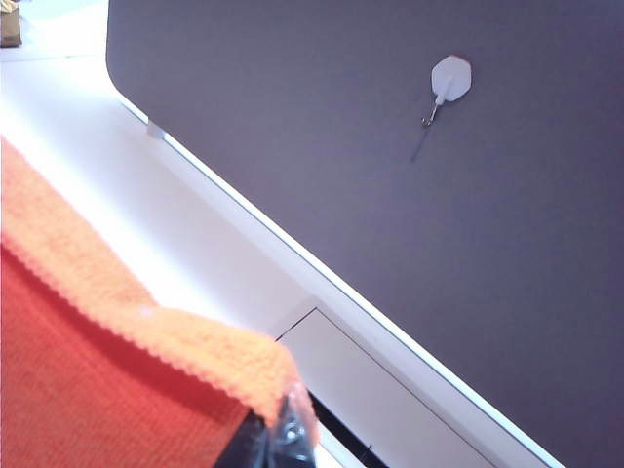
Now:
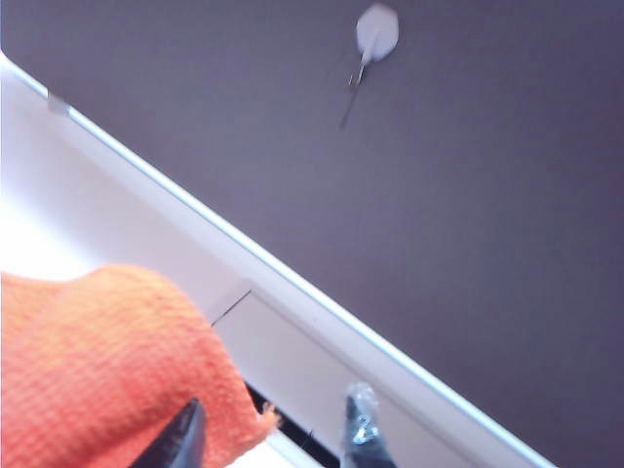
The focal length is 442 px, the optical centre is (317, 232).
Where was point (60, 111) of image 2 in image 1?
[157, 136]
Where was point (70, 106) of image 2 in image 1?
[166, 132]
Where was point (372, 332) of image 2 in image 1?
[431, 357]
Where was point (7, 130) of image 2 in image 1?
[114, 152]
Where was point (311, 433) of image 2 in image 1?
[370, 447]
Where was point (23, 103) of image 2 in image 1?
[127, 129]
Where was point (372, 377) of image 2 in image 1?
[430, 401]
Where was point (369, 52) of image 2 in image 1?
[442, 95]
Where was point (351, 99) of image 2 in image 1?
[422, 137]
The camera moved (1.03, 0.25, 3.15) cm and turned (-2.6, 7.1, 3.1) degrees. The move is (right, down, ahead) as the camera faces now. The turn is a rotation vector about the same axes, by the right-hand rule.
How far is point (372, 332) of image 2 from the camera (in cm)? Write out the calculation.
Match in image 1: (431, 357)
Lens distortion: small
Corrected for the turn = (431, 357) rotated by (2.6, -7.1, -3.1) degrees = (379, 328)
Shift in x = 379 - 372 = 7 px, too small to triangulate
Depth: about 44.5 cm
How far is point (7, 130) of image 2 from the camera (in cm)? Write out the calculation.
Match in image 1: (114, 152)
Lens distortion: small
Corrected for the turn = (114, 152) rotated by (2.6, -7.1, -3.1) degrees = (36, 138)
Shift in x = 36 - 7 = 29 px
Pixels from centre = 36 - 317 = -281 px
Depth = (focal length * move right - pixels from centre * move ahead) / shift = (442 * 1.03 - (-281) * 3.15) / 29 = (455.26 - (-885.15)) / 29 = 1340.41 / 29 = 46.2 cm
